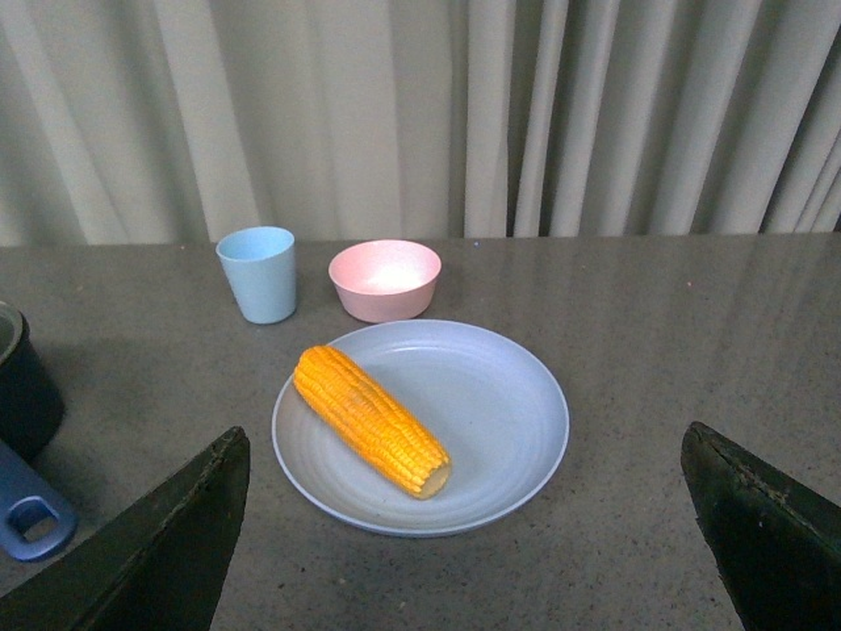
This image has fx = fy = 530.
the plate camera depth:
18 inches
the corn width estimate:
2 inches
